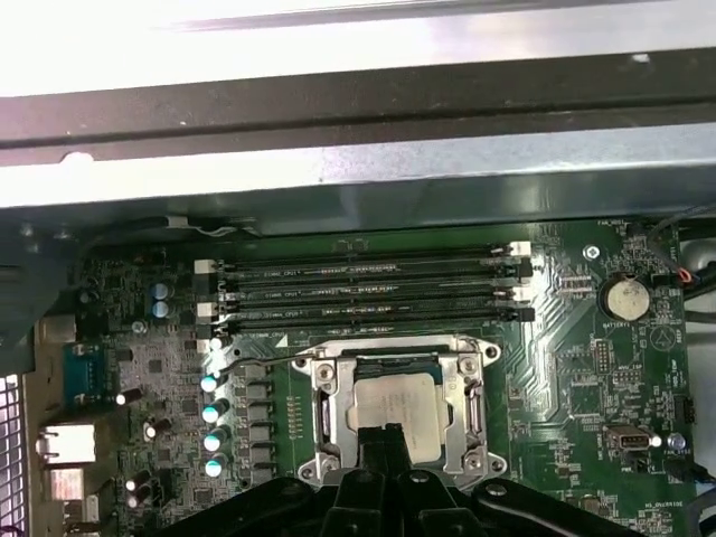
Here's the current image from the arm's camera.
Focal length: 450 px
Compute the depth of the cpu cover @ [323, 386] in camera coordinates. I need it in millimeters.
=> approx. 219 millimeters
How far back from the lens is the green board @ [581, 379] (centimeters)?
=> approx. 21.7 centimeters
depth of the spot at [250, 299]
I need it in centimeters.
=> approx. 22.1 centimeters
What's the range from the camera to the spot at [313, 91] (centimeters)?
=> approx. 7.2 centimeters
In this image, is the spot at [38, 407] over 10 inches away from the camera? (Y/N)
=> N
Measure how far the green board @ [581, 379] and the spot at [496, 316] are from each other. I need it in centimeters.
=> approx. 5.4 centimeters
